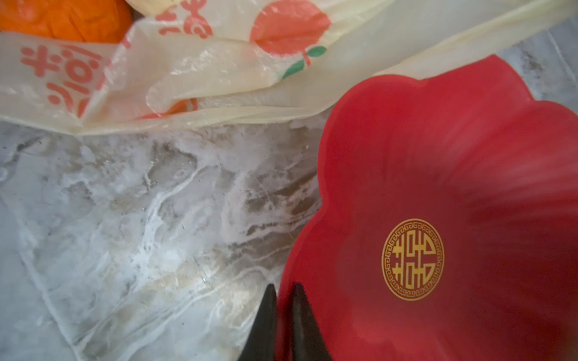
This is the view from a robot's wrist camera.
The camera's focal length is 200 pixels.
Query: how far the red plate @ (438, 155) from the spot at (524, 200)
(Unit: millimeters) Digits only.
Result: 70
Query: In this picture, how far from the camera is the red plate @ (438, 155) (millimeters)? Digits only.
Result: 146
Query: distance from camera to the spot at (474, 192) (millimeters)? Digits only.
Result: 155
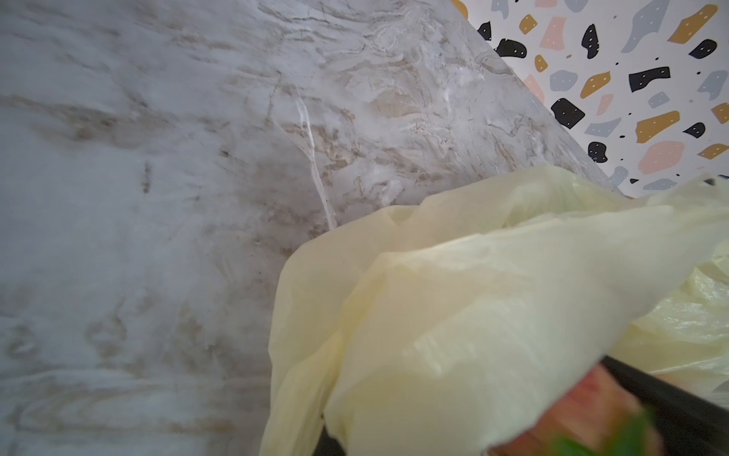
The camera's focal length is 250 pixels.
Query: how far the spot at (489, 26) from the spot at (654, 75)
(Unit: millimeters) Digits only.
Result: 244
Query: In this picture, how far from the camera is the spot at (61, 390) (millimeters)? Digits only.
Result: 99
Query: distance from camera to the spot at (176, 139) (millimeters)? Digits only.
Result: 145
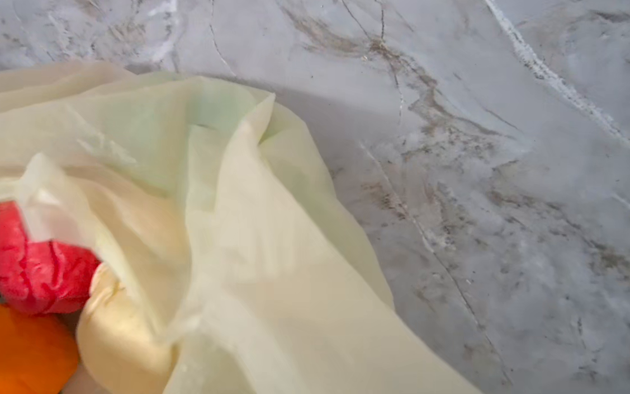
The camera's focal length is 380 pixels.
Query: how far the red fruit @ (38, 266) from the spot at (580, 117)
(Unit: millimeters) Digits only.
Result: 352
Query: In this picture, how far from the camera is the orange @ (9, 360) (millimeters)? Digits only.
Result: 168
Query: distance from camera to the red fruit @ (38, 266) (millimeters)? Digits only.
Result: 173
